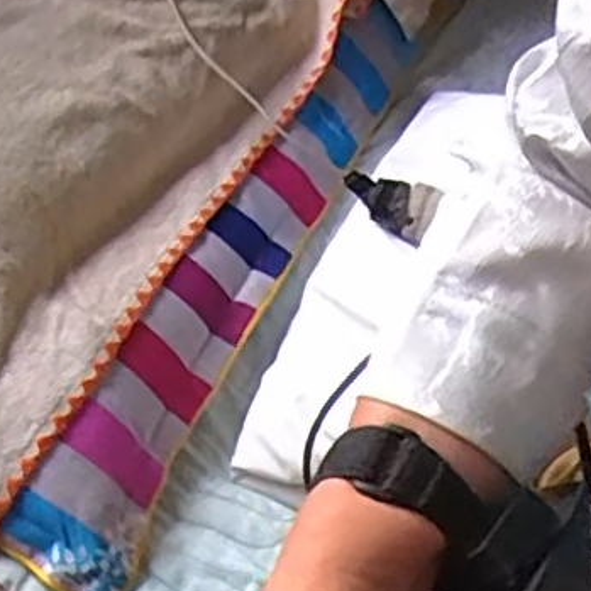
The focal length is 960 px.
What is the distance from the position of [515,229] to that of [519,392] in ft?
0.188

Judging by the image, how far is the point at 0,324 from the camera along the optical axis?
56.0 cm

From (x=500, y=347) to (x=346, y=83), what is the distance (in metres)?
0.464

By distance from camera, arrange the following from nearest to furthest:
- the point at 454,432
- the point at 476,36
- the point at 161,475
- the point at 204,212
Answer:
1. the point at 454,432
2. the point at 161,475
3. the point at 204,212
4. the point at 476,36

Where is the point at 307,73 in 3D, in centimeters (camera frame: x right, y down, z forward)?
(0.7, -16.8, 76.0)

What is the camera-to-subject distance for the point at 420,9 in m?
0.842

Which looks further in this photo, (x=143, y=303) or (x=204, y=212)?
(x=204, y=212)

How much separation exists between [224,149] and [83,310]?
0.608ft

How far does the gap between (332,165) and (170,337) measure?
0.698 ft

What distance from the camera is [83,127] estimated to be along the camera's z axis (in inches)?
25.10

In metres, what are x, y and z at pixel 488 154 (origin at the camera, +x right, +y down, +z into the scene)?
(0.136, -0.099, 0.731)

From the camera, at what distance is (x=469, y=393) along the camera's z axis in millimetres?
337

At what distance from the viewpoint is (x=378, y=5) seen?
798 mm

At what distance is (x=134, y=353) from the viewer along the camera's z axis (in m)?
0.585

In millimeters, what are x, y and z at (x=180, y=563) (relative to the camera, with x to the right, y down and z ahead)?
(-68, 160, 560)

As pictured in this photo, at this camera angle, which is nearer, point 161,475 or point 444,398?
point 444,398

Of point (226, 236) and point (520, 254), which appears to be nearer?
point (520, 254)

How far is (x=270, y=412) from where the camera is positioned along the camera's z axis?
61.0cm

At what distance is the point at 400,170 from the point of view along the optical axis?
0.726 meters

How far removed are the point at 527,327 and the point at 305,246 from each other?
1.212 ft

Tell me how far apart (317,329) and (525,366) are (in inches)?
12.66

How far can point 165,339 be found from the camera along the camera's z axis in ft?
1.993

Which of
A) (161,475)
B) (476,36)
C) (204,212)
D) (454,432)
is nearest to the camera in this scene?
(454,432)
